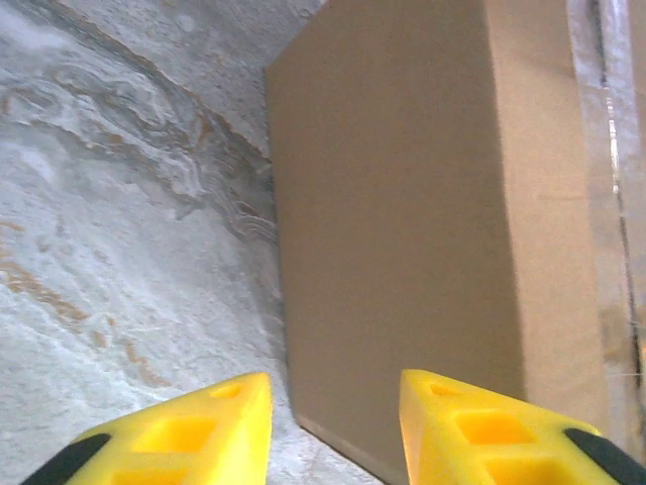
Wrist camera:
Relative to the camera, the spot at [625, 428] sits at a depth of 14 centimetres.
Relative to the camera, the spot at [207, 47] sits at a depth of 24 centimetres.
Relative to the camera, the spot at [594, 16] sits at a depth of 15 centimetres.
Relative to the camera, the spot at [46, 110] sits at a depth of 19 centimetres.
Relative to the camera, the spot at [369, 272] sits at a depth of 17 centimetres.
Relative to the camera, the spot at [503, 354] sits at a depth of 12 centimetres.
